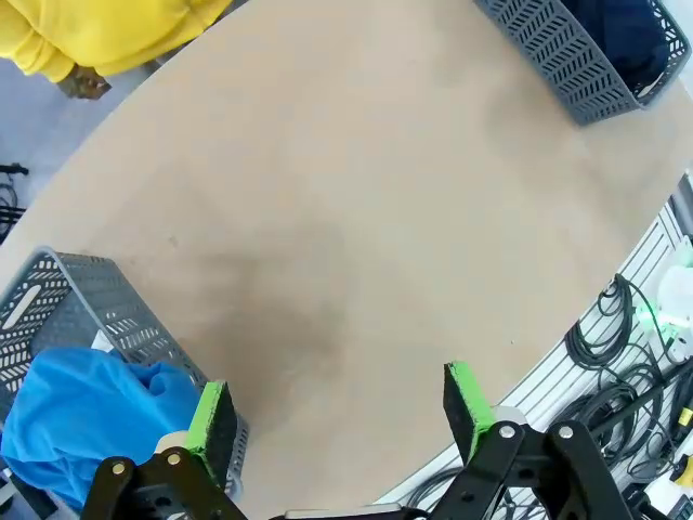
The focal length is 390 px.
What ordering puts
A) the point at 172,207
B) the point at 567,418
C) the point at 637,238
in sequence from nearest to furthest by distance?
the point at 172,207 → the point at 637,238 → the point at 567,418

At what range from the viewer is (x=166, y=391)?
258 millimetres

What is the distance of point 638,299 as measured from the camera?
0.613 metres

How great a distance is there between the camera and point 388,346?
440 mm

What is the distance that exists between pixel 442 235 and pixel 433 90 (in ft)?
0.577

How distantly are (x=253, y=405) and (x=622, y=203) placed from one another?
56.1cm

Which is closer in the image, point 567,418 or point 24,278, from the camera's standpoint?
point 24,278

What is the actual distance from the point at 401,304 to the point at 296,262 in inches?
4.99

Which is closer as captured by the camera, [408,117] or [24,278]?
[24,278]

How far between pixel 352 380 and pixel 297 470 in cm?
14.0

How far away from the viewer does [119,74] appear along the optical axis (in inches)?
20.84

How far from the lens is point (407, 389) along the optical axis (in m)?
0.444

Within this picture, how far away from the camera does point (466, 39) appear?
0.432 meters

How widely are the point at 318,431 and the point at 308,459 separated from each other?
4.3 centimetres

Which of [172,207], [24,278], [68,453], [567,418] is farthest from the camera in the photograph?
[567,418]

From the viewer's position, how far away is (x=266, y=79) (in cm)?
41.9

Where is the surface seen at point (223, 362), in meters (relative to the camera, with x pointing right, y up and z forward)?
(-0.140, -0.112, 0.428)

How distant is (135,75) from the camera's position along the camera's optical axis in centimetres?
55.1

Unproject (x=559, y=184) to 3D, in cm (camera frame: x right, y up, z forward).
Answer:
(27.6, 10.3, 44.7)

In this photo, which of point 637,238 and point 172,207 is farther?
point 637,238

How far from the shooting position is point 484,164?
0.439 meters

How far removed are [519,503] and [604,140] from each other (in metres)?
0.659

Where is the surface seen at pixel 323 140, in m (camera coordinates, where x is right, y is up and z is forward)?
(-0.025, 0.140, 0.426)
